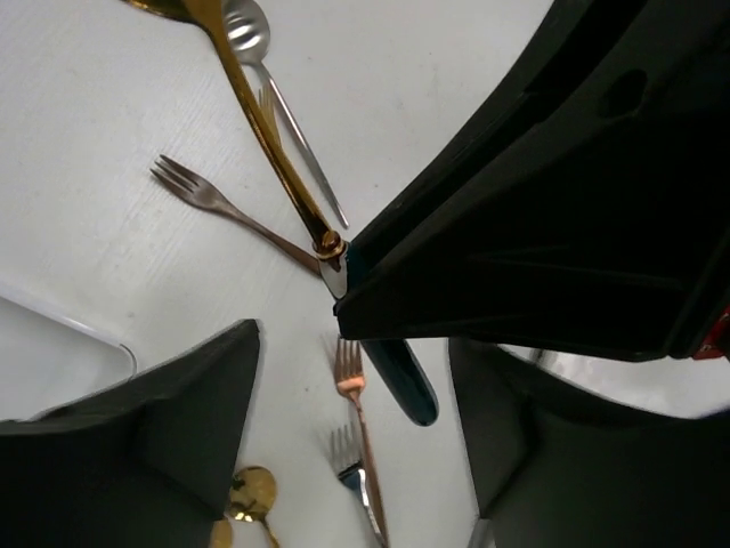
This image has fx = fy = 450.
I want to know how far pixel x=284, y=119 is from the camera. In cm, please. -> 39.0 cm
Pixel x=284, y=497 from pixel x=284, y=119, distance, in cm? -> 31.8 cm
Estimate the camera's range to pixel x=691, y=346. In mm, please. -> 99 mm
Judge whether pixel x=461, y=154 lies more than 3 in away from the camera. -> yes
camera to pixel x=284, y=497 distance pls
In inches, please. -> 14.1 in
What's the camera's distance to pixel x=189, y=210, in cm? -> 35.0 cm
